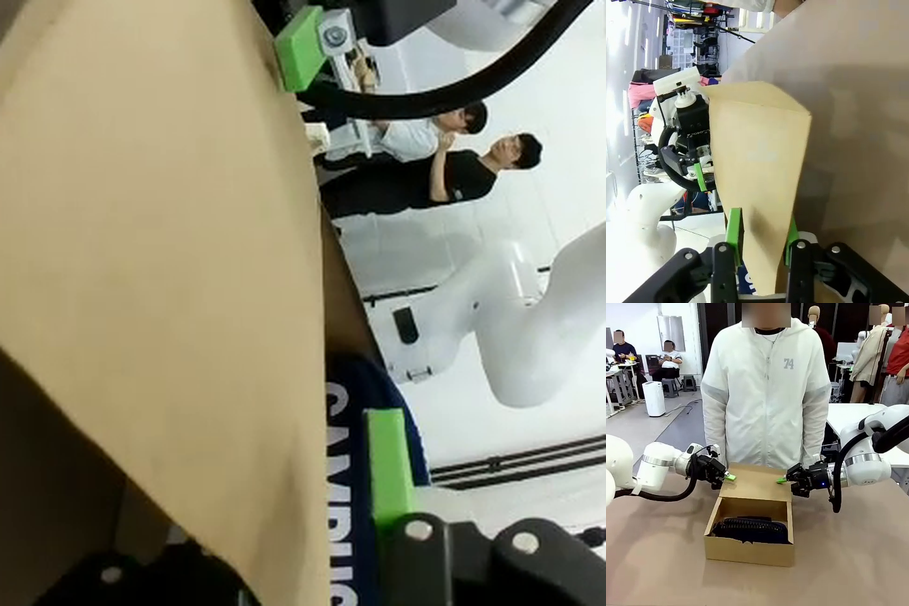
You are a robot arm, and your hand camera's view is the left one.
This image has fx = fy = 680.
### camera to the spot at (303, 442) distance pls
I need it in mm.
The depth is 203 mm.

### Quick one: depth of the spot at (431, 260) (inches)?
The camera is 127.2 in from the spot at (431, 260).

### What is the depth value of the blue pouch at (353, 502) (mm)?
Looks like 344 mm.

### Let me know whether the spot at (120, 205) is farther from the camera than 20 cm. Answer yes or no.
no

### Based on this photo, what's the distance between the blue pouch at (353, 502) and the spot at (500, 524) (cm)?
I'd say 241.4 cm.

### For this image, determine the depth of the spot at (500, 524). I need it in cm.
About 250.4 cm.

